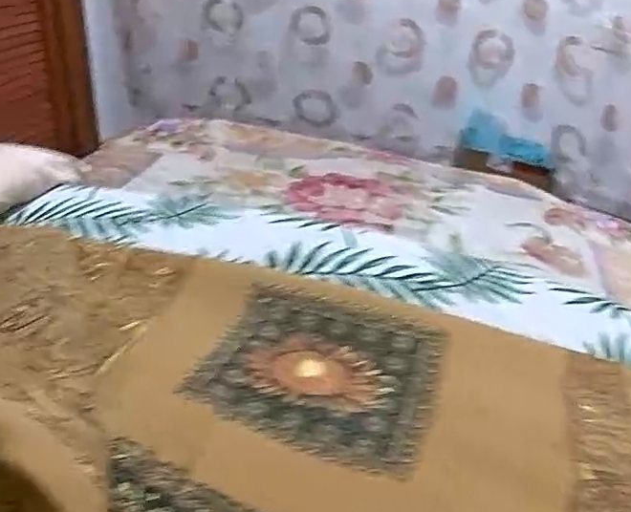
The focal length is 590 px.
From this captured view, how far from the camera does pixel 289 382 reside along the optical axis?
24.7cm

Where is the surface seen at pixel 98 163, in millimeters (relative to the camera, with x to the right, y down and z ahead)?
(-481, -228, 1305)

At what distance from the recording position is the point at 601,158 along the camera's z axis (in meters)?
2.001

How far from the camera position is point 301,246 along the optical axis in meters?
0.360

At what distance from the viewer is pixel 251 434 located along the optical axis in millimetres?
218

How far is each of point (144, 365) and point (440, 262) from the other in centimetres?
20.3

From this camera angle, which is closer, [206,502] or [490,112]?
[206,502]

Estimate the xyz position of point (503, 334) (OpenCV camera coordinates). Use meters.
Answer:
(0.099, 0.035, 0.297)

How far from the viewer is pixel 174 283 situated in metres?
0.302

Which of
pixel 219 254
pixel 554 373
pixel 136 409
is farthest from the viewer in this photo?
pixel 219 254

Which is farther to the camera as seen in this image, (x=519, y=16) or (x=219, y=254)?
(x=519, y=16)

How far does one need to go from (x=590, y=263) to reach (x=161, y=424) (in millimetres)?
1150

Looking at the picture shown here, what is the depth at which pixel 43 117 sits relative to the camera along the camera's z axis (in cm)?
125.3

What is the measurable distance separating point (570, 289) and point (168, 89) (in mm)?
2191

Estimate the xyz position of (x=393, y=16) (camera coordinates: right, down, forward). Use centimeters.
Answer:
(32.5, -86.1, 200.9)

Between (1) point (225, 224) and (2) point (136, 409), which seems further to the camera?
(1) point (225, 224)

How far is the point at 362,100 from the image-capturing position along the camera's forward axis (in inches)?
85.08

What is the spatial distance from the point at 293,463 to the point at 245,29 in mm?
2165

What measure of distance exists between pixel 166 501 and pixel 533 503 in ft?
0.458

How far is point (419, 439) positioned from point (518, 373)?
2.93 inches

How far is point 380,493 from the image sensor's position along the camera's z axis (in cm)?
20.1

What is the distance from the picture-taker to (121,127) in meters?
2.416

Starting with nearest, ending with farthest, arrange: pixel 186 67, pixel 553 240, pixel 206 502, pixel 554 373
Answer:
pixel 206 502, pixel 554 373, pixel 553 240, pixel 186 67
